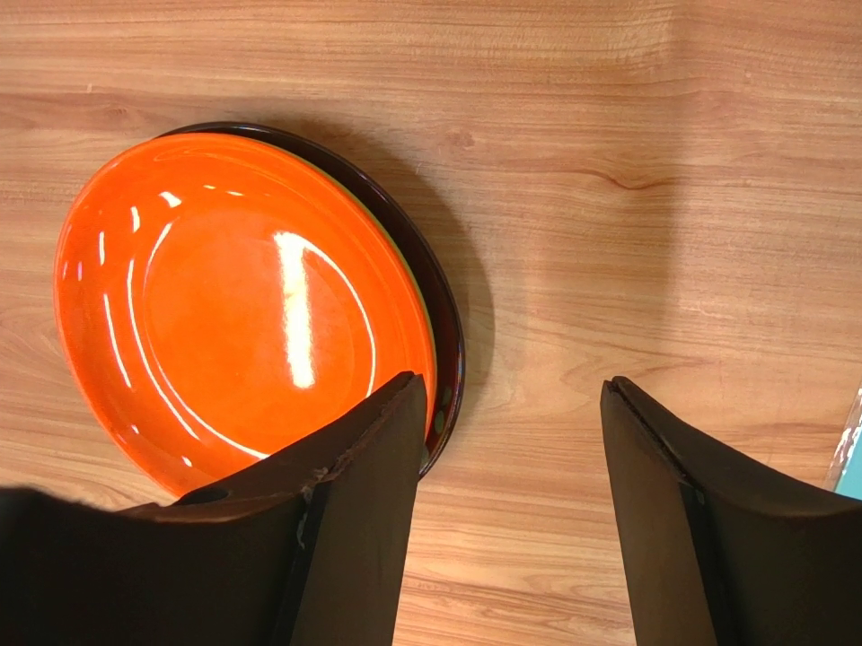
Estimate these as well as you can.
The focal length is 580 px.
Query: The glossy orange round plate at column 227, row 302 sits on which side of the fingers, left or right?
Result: Left
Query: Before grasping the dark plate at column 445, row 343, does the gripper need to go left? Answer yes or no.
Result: Yes
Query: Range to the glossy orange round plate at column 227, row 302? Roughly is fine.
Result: 222 mm
